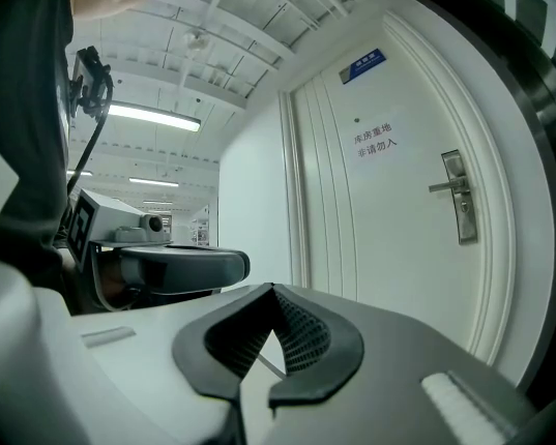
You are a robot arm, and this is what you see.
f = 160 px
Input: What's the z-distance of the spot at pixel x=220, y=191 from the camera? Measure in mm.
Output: 2104
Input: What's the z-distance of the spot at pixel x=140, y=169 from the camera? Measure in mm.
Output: 2835
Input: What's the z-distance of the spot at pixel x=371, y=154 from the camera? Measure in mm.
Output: 660
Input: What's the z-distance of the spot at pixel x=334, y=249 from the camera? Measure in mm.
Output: 828
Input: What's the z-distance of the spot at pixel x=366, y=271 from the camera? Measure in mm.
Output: 690
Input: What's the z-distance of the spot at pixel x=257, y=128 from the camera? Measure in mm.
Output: 1393
